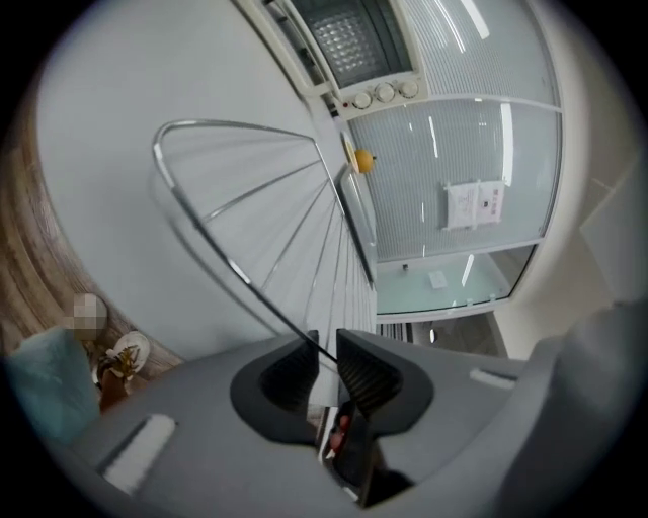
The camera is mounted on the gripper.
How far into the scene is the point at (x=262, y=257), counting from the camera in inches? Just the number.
3.5
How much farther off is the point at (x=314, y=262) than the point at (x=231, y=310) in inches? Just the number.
3.2
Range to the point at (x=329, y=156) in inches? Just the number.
9.7
